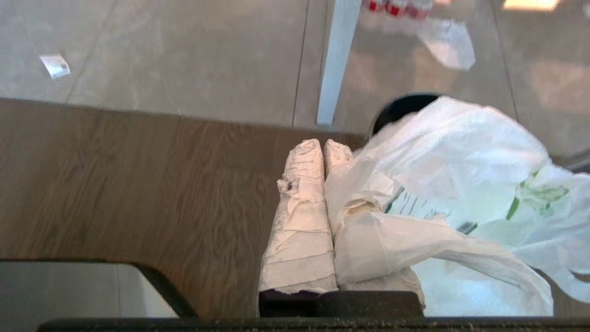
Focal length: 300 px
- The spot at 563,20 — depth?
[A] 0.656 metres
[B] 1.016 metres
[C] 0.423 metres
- B
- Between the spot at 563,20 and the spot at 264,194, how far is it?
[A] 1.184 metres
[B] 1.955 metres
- A
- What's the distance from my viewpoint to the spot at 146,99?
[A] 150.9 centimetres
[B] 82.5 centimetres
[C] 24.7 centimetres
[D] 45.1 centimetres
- B
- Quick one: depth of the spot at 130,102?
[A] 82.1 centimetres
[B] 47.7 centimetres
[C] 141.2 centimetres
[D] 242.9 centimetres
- A
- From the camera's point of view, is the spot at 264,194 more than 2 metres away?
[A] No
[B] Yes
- A
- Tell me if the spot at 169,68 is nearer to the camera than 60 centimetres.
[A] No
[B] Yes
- A
